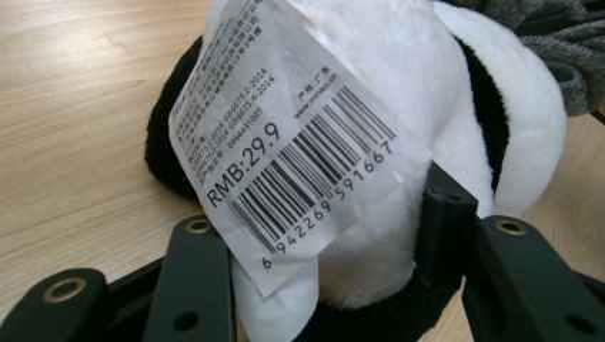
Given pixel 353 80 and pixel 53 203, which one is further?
pixel 53 203

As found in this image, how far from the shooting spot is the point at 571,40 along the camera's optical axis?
0.183 m

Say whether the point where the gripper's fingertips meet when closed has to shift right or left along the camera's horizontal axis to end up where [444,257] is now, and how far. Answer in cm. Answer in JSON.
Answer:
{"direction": "right", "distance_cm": 2.5}

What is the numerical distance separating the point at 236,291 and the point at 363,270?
0.110 ft

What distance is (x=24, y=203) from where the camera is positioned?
13.8 cm

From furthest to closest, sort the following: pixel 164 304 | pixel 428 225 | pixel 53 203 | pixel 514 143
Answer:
pixel 53 203, pixel 514 143, pixel 428 225, pixel 164 304

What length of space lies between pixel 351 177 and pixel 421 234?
0.095ft

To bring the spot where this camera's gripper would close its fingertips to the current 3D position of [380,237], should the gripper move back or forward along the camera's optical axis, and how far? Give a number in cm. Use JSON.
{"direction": "back", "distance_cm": 3.5}

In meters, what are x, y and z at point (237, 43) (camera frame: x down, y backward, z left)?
(-0.030, -0.073, 0.015)

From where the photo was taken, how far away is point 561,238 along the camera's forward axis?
25.4 centimetres

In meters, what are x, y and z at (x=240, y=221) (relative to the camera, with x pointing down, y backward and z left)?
(0.012, -0.075, 0.015)

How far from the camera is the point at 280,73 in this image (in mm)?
69

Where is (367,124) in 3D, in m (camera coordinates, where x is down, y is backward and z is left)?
(-0.010, -0.064, -0.013)

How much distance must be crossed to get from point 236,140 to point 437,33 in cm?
6.3

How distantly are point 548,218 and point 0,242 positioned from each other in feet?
1.186

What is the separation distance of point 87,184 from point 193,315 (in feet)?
0.438

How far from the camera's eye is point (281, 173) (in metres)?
0.070

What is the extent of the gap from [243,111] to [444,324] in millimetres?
171

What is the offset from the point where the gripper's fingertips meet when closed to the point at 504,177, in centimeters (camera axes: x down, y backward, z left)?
(0.1, -1.2, -7.1)

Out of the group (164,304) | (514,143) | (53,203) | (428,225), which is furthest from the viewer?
(53,203)

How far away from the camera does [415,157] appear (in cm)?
6.4

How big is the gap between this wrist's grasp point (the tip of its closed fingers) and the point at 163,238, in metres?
0.091

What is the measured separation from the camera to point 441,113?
3.46 inches

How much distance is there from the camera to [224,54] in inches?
2.95

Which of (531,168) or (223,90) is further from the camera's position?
(531,168)

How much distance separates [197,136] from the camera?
3.22 inches

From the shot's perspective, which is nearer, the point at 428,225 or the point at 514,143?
the point at 428,225
